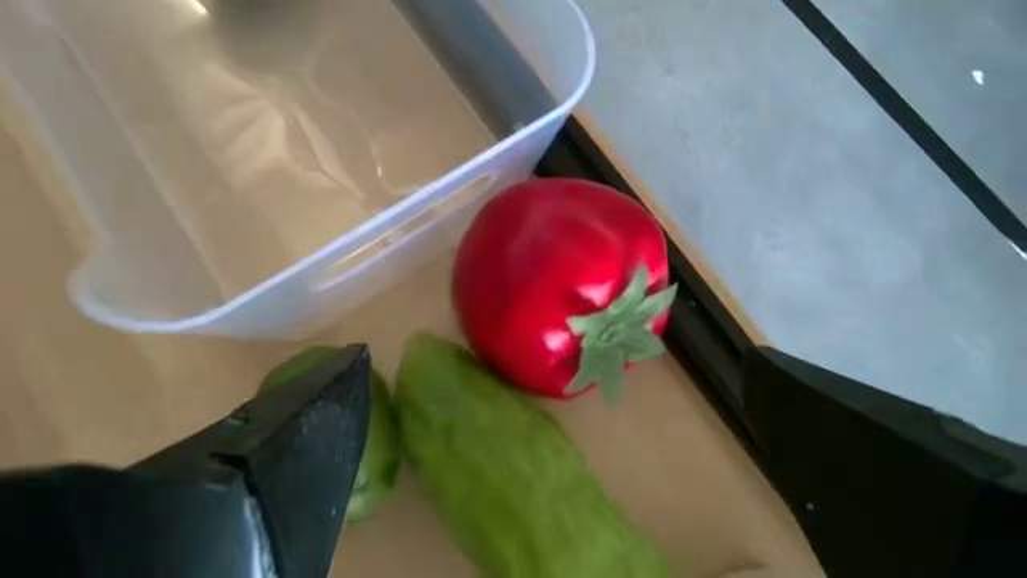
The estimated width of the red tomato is 0.066m.
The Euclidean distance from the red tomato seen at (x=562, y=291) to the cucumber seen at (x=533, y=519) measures 0.064m.
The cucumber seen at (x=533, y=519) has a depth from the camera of 0.145m.
